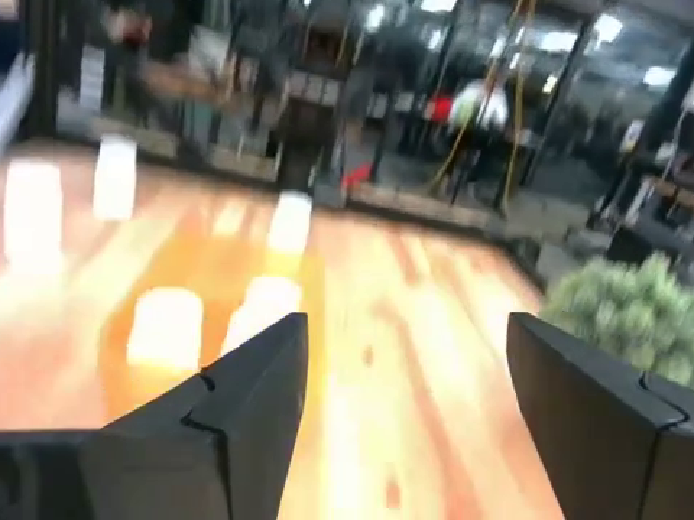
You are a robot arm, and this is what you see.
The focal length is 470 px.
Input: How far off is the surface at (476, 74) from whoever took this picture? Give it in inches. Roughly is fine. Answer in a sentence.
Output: It's 144 inches away.
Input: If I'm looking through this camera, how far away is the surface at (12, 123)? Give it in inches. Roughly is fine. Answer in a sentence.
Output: It's about 25 inches away.
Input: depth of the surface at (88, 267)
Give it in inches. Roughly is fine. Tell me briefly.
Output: Roughly 17 inches from the viewpoint.
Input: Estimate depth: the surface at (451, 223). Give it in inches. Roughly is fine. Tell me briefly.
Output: Estimated at 32 inches.
